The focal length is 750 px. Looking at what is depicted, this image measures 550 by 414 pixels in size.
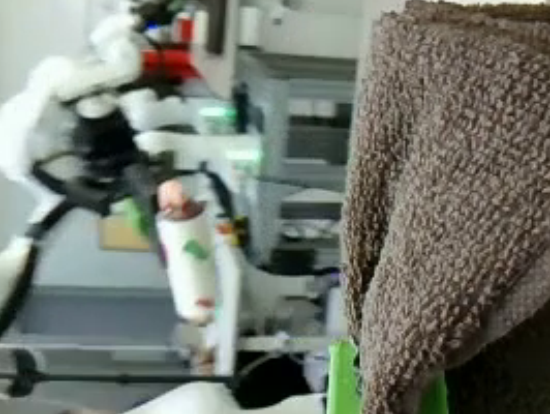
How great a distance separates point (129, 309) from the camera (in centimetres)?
518.5

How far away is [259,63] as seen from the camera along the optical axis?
244.9cm

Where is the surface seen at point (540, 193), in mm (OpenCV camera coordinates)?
(40, -2, 109)

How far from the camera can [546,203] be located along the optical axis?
0.108 meters

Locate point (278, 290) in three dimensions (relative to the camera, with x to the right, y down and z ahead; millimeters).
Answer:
(12, 278, 2492)

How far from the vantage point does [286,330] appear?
2.516 m

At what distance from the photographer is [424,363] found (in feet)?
0.374

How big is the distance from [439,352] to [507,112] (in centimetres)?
3.8

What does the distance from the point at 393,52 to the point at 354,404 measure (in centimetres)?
6.1

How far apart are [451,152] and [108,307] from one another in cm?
523.4

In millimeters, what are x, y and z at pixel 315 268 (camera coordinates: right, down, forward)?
(131, 197, 2426)

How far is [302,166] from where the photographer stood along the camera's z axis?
2.352 meters

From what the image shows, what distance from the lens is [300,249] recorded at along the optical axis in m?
2.404

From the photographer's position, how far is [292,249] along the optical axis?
7.878 feet

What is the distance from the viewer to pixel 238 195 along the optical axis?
2388 mm

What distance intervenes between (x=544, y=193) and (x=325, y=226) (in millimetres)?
2367
